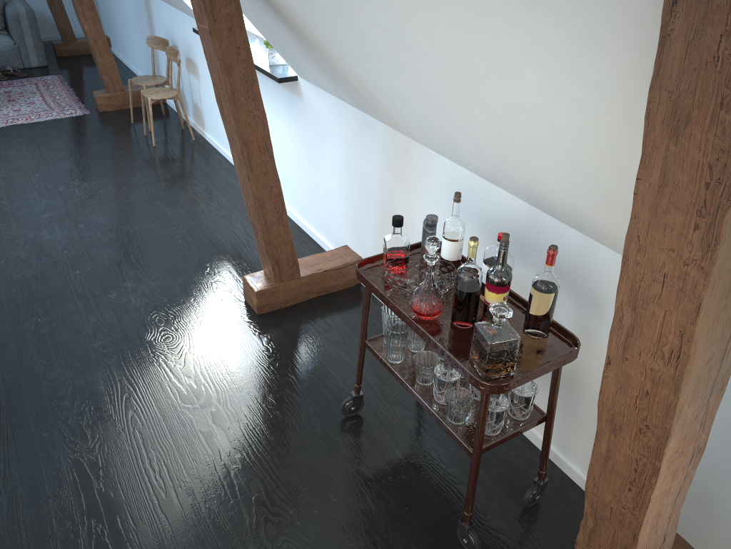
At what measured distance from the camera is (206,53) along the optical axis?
257cm

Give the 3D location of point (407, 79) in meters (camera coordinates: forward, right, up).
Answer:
(2.03, 0.14, 0.62)

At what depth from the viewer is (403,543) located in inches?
84.4

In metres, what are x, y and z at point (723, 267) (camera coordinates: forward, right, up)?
(0.90, 0.51, 0.01)

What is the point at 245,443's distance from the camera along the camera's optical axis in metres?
2.50

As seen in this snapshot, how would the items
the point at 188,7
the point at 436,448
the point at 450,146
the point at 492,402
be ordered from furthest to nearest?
the point at 188,7 > the point at 436,448 > the point at 450,146 > the point at 492,402

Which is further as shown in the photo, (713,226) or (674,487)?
(674,487)

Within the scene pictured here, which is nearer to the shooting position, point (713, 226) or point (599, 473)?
point (713, 226)

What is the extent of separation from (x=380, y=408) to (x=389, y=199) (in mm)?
977

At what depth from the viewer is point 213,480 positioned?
2.35 m

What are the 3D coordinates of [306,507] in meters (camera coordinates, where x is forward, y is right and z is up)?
(2.25, -0.21, -0.83)

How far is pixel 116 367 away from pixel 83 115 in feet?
12.0

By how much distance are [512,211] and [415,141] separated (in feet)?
2.01

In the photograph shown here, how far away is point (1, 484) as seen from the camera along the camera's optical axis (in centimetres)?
231

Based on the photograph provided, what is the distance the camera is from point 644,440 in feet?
3.84

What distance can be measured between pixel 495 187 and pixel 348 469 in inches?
46.9

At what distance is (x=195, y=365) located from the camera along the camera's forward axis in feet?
9.45

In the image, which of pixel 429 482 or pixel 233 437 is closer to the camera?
pixel 429 482

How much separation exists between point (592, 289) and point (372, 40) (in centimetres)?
106

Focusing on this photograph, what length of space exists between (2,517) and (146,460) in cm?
50

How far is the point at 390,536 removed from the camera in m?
2.17

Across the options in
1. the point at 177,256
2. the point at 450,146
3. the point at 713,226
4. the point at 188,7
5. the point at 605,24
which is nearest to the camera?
the point at 713,226

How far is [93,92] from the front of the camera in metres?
5.76
